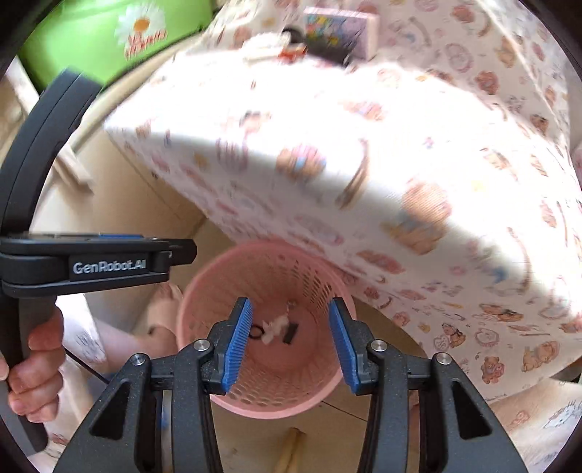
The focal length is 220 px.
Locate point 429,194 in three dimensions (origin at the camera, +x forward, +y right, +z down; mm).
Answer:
(79, 58, -21)

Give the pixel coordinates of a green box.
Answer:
(108, 32)

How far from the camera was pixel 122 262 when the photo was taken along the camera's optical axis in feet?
0.270

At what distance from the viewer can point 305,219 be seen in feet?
0.447

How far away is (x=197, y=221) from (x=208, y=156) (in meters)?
0.503

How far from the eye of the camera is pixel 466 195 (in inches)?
3.08

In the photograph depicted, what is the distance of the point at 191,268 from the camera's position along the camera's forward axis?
1.795ft

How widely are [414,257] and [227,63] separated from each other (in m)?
0.259

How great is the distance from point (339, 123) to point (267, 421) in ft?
1.764

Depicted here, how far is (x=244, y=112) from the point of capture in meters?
0.119

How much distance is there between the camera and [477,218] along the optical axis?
7.3 cm

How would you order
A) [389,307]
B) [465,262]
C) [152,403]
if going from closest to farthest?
[152,403]
[465,262]
[389,307]

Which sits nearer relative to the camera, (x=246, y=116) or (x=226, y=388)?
(x=226, y=388)

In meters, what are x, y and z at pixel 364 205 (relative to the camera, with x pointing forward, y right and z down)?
(0.090, 0.031, -0.017)

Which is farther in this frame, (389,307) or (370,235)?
(389,307)

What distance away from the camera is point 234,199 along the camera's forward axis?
178mm

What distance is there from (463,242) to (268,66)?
20.6 cm

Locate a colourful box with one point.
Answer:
(338,31)

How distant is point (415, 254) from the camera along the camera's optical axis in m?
0.095
